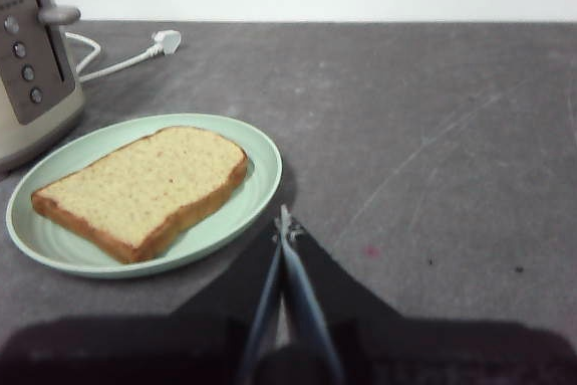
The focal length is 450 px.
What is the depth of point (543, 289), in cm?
27.0
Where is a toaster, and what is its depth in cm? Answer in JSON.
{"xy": [20, 99], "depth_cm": 38.3}
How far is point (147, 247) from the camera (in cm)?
29.1
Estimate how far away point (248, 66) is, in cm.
60.9
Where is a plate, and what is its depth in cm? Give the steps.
Location: (45, 241)
Opposite edges: (10, 236), (279, 155)
Size in pixels = √((279 − 10)² + (236 − 155)²) = 281 px
Real size ≈ 19.3 cm
Distance = focal length × real size / size in pixels = 450 × 19.3 / 281 = 30.9 cm
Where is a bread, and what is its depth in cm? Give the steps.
Location: (159, 184)
Opposite edges: (77, 232), (242, 149)
Size in pixels = √((242 − 77)² + (232 − 149)²) = 185 px
Real size ≈ 13.8 cm
Distance = focal length × real size / size in pixels = 450 × 13.8 / 185 = 33.6 cm
